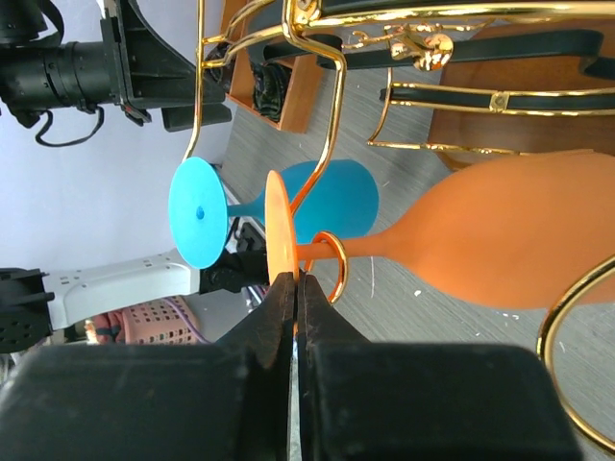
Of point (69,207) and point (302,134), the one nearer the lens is point (302,134).
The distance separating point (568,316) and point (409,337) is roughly seventeen centimetres.
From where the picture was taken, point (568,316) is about thirty-two centimetres away.
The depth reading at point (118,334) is eighty-three centimetres.
